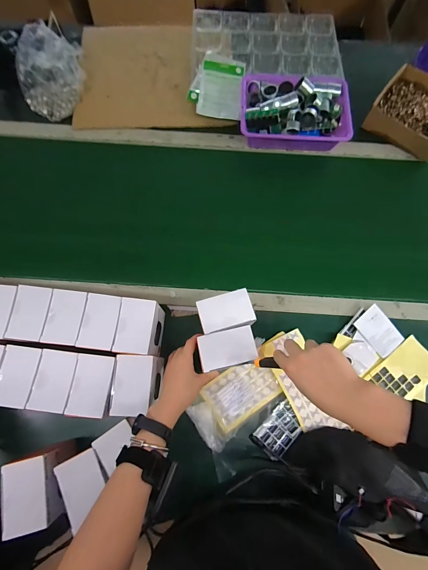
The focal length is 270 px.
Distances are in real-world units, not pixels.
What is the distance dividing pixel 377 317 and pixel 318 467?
0.327 metres

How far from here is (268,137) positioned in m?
0.707

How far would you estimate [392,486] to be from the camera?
46.6 centimetres

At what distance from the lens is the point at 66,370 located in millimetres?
471

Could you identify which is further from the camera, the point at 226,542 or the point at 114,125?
the point at 114,125

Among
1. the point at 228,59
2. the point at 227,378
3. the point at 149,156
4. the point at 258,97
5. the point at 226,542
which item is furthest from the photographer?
the point at 149,156

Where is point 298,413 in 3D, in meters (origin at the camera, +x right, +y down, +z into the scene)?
(0.166, 0.252, 0.537)

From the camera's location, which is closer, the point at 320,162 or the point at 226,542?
the point at 226,542

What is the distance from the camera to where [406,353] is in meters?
0.590

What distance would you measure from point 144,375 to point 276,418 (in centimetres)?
27.7

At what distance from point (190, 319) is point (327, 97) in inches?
26.01

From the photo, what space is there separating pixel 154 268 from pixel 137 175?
360 millimetres

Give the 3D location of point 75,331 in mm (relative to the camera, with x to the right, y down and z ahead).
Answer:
(-248, 83, 491)

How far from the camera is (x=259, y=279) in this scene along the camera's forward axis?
50.18 inches

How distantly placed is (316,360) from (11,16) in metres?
1.593

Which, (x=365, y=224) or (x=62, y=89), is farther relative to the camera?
(x=365, y=224)

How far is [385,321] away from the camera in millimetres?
598

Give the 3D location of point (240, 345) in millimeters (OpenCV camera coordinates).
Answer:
(46, 107, 480)

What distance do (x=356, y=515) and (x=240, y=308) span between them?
37.6 cm

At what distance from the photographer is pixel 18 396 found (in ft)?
1.515

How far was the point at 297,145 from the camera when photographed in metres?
0.728

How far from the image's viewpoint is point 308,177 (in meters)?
1.018

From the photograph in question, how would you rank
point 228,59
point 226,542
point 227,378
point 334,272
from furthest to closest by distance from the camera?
point 334,272
point 228,59
point 227,378
point 226,542
